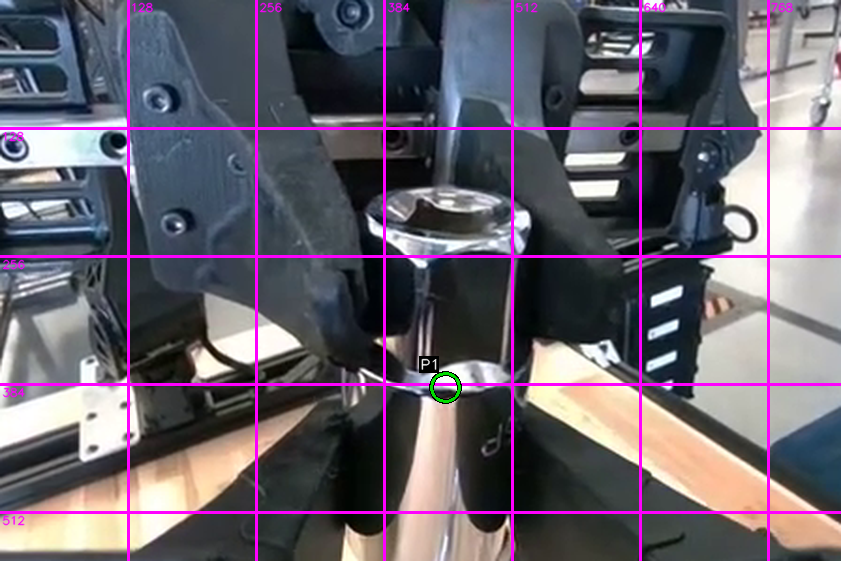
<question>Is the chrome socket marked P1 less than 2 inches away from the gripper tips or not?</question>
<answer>yes</answer>
